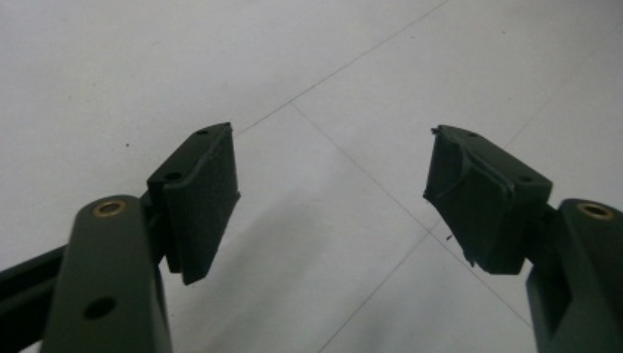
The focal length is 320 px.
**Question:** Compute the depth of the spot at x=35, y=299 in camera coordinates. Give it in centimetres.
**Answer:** 6.2 centimetres

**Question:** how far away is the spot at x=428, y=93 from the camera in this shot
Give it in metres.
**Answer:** 0.177 metres

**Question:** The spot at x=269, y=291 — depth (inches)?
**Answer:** 4.8 inches

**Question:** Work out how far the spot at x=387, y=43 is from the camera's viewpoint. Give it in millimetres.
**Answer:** 193 millimetres

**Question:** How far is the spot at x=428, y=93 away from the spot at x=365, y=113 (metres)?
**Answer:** 0.041 metres

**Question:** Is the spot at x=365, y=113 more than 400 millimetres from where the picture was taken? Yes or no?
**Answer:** no

